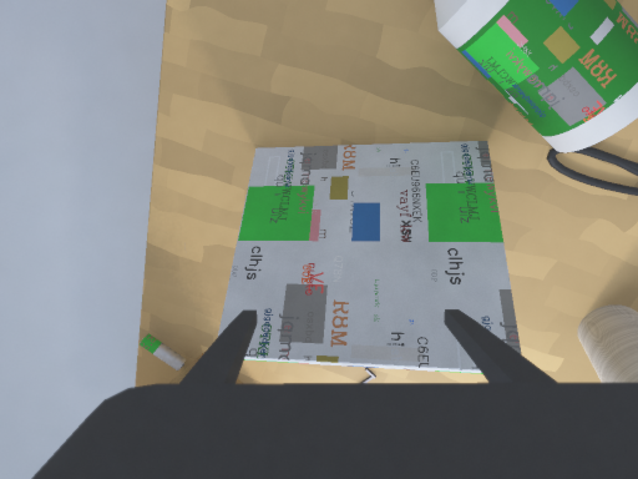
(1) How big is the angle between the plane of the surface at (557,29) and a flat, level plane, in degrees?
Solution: 2°.
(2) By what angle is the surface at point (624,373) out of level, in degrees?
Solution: 84°.
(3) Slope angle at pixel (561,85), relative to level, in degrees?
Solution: 27°.
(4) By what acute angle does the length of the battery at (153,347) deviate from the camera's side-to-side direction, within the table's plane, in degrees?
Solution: 38°.
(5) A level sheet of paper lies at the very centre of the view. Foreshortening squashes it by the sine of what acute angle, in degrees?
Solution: 65°.
